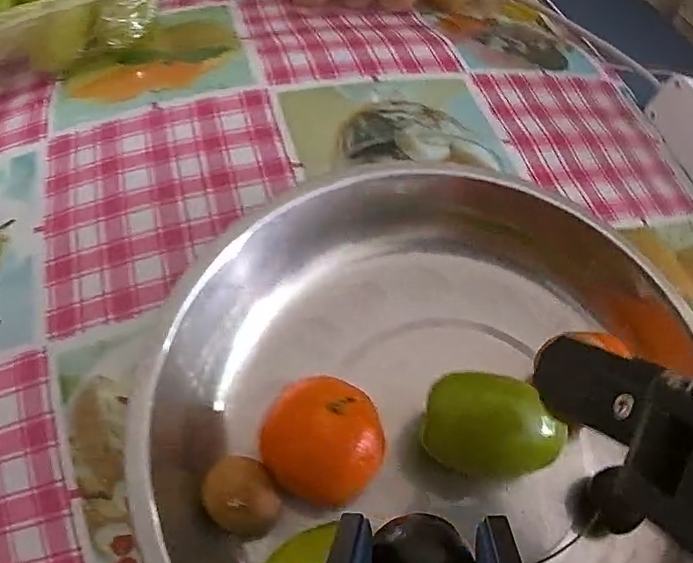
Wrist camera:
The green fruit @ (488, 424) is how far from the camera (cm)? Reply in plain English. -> Its depth is about 16.8 cm.
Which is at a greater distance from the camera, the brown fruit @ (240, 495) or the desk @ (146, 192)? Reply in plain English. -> I think the desk.
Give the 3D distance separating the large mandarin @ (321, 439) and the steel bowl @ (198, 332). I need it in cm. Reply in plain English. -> Around 5.9 cm.
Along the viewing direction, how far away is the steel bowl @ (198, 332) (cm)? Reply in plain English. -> I'd say 18.3 cm.
